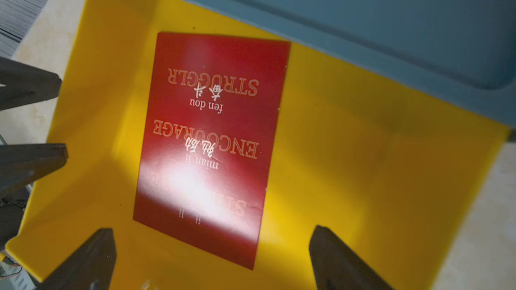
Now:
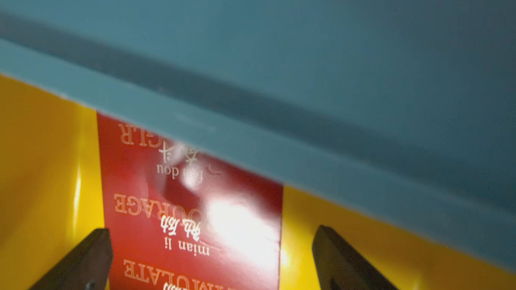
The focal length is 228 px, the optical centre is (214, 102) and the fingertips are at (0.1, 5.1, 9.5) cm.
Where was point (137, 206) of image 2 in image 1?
[170, 130]
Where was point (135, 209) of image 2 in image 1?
[168, 132]
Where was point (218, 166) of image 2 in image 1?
[235, 101]
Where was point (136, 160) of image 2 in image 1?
[176, 95]
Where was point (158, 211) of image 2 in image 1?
[185, 134]
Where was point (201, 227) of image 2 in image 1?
[215, 147]
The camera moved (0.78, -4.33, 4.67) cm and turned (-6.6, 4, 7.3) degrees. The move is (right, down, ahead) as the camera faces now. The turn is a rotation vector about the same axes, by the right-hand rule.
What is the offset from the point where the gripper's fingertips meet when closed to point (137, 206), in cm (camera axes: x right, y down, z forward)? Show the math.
In image 1: (170, 130)
Lens distortion: small
With the camera's turn undone = (170, 130) rotated by (6.6, -4, -7.3) degrees = (156, 110)
Disparity in y = 110 - 206 = -96 px
Pixels from centre = 110 - 102 = 8 px
Depth = (focal length * move down - pixels from centre * move ahead) / disparity = (228 * (-4.33) - 8 * 4.67) / (-96) = (-987.24 - 37.36) / (-96) = -1024.6 / (-96) = 10.7 cm
Right of the camera: about -3.6 cm
Down from the camera: about 4.5 cm
Offset = (right, down, depth) - fingertips = (-3.6, 4.5, 10.7) - (0.1, 5.1, 9.5) = (-3.7, -0.6, 1.2) cm
Would closing now pinch that exact spot? maybe
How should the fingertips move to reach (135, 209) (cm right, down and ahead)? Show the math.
In image 1: (168, 132)
Lens distortion: small
With the camera's turn undone = (168, 132) rotated by (6.6, -4, -7.3) degrees = (154, 113)
Disparity in y = 113 - 209 = -96 px
Pixels from centre = 113 - 102 = 11 px
Depth = (focal length * move down - pixels from centre * move ahead) / disparity = (228 * (-4.33) - 11 * 4.67) / (-96) = (-987.24 - 51.37) / (-96) = -1038.61 / (-96) = 10.8 cm
Right of the camera: about -3.7 cm
Down from the camera: about 4.7 cm
Offset = (right, down, depth) - fingertips = (-3.7, 4.7, 10.8) - (0.1, 5.1, 9.5) = (-3.8, -0.4, 1.3) cm
Would closing now pinch that exact spot? maybe
